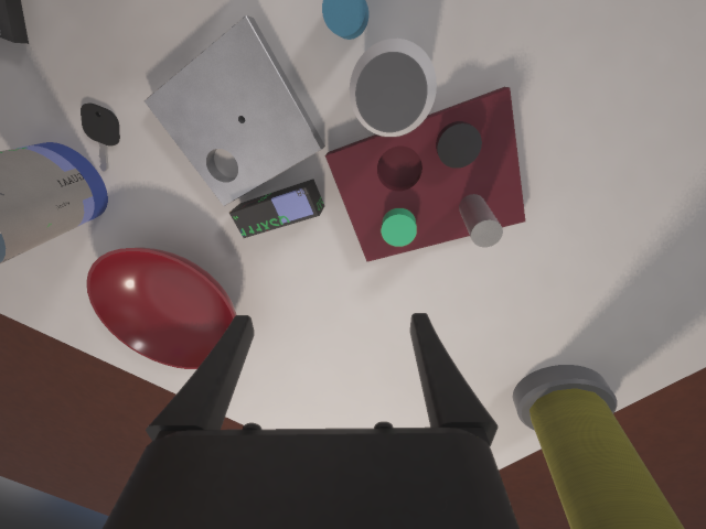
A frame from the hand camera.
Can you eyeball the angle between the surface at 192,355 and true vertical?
~36°.
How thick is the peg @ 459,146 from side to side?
~27 millimeters.
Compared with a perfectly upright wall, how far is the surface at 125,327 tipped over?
~32°.
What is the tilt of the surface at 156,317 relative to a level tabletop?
~29°.
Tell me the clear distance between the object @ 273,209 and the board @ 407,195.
~18 millimeters.
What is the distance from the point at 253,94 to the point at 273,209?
~78 millimeters.
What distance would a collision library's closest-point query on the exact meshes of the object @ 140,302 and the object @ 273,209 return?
~48 millimeters.
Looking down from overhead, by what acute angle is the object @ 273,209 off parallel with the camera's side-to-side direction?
~20°.
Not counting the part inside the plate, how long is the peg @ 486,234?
~47 millimeters.
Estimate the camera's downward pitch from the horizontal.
~58°.
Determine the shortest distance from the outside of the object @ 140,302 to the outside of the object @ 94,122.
~65 millimeters.
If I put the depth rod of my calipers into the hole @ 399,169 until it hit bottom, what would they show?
~10 millimeters.
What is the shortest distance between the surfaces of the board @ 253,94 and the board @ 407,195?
~5 millimeters.
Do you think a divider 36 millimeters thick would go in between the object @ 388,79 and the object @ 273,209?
Yes.
